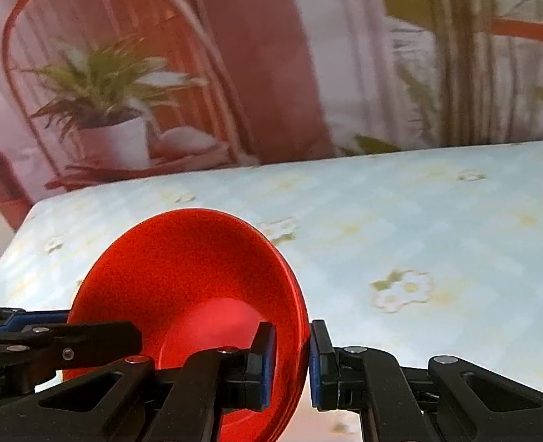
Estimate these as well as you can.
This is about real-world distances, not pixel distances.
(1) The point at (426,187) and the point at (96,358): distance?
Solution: Approximately 329 millimeters
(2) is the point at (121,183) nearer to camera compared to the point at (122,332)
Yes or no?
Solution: No
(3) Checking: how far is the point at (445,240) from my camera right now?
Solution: Approximately 321 millimeters
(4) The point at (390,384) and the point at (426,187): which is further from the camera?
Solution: The point at (426,187)
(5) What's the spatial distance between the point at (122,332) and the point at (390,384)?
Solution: Approximately 121 millimeters
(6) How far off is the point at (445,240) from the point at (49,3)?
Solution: Approximately 589 millimeters
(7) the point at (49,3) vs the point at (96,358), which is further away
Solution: The point at (49,3)
